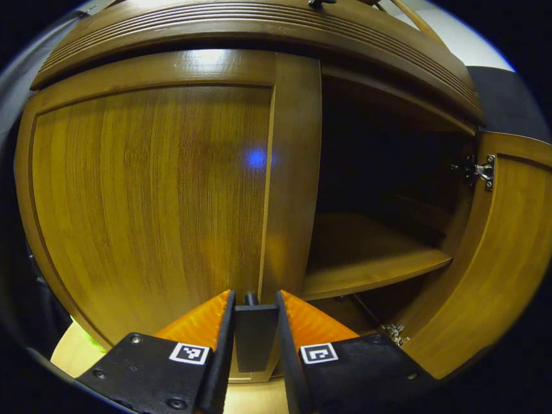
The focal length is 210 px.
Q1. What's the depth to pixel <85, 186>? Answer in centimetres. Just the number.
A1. 9.8

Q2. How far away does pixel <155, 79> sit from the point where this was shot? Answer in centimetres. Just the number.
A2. 8.7

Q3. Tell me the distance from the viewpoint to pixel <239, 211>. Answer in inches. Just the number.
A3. 5.1

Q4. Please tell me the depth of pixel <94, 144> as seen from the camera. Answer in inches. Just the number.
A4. 3.6

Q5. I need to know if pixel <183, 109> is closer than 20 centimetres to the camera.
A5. yes

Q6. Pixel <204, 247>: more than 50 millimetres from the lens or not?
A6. yes

